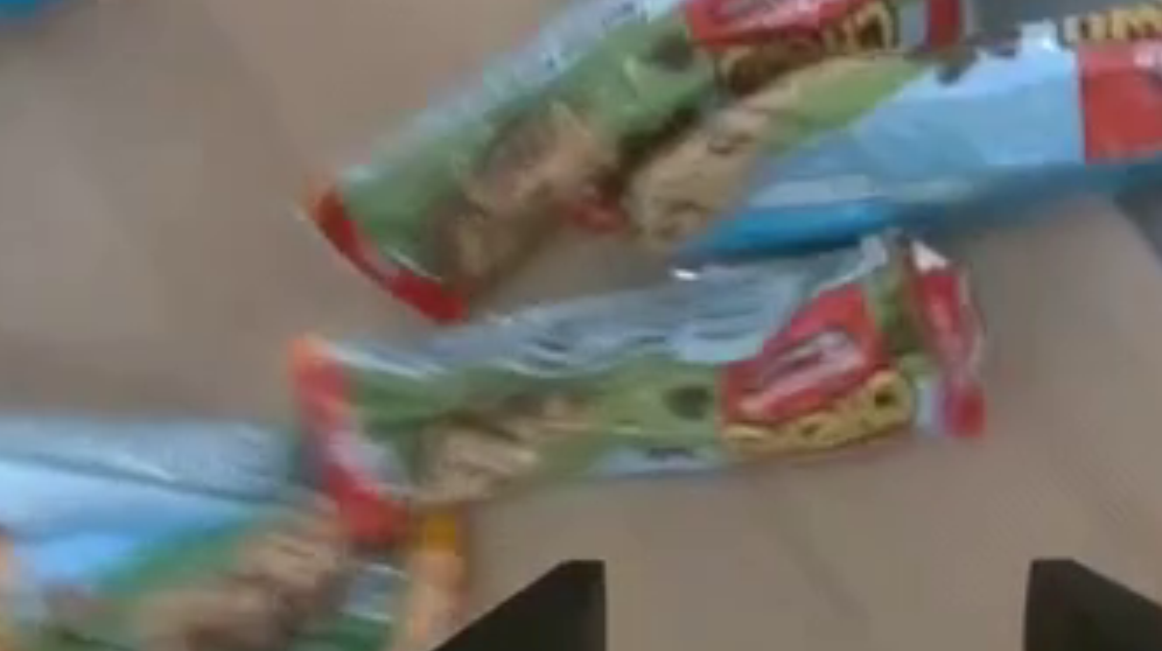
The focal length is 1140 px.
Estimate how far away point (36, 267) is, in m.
0.26
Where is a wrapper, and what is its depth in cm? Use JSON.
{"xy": [796, 355], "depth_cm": 19.1}
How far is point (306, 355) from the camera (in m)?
0.22
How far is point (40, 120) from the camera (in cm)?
26.3
